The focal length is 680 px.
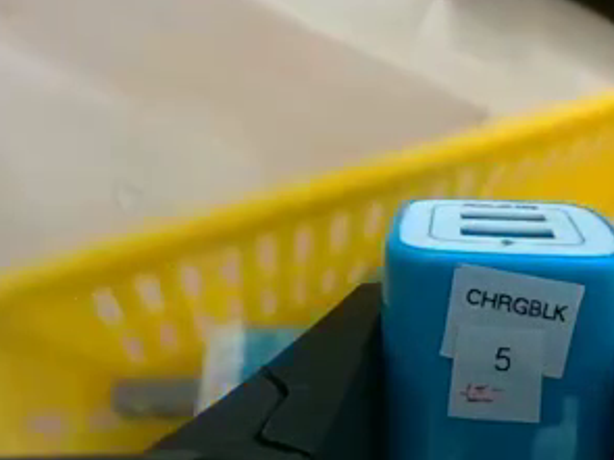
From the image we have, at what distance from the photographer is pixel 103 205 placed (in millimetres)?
174

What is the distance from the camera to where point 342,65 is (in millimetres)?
192

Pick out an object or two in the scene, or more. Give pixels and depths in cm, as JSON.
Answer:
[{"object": "white label", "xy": [508, 379], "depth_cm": 8.3}]

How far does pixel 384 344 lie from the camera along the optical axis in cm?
9.0

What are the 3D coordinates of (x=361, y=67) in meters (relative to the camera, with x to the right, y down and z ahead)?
(0.016, -0.046, 0.192)

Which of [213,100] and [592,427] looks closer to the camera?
[592,427]

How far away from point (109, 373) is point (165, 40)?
0.300 feet

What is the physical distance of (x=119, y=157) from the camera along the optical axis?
7.00 inches

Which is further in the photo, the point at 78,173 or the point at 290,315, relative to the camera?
the point at 78,173

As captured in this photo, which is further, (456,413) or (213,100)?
(213,100)

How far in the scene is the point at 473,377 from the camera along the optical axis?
84 mm

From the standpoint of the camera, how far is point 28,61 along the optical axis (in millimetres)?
183

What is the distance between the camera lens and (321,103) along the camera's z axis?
18.8 cm

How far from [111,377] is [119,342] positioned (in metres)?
0.01

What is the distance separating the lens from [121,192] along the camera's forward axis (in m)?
0.17

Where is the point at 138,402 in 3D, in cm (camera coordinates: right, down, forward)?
(-3.2, 3.3, 14.2)

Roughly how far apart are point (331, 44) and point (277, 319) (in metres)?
0.09

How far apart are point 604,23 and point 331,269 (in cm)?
13.5
